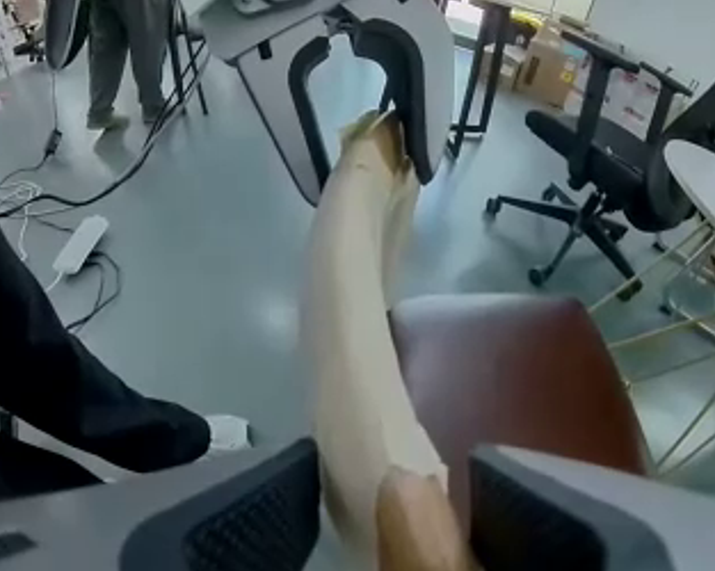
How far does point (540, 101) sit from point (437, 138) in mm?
3146

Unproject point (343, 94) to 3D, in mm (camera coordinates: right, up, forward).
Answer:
(-101, 1126, 1883)

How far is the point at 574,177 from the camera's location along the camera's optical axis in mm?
896

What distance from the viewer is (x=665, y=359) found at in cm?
91.6

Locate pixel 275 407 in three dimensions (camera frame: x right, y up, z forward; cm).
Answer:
(-19.1, -27.8, 76.4)

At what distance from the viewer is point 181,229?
3.583 feet

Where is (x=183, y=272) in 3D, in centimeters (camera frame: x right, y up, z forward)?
(-51.6, 3.6, 98.4)

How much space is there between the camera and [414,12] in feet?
0.481

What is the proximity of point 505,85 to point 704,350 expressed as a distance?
2.578 metres

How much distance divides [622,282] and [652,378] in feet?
1.331

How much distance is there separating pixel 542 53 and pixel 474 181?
2049 millimetres

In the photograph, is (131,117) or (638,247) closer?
(638,247)

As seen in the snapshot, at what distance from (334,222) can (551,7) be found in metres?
4.121

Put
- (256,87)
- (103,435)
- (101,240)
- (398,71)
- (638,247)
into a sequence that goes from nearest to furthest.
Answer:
(256,87)
(398,71)
(103,435)
(101,240)
(638,247)

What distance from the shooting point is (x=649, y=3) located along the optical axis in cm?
182.5

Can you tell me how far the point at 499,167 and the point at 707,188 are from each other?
1383 mm

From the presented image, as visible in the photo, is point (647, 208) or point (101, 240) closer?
point (647, 208)

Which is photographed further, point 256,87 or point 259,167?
point 259,167

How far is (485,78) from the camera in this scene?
226.6 cm

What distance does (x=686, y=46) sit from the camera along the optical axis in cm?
183.0

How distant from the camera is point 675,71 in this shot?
2.015 metres

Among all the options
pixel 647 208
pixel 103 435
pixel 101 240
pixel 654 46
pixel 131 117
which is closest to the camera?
pixel 103 435

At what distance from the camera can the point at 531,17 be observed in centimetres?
264.6
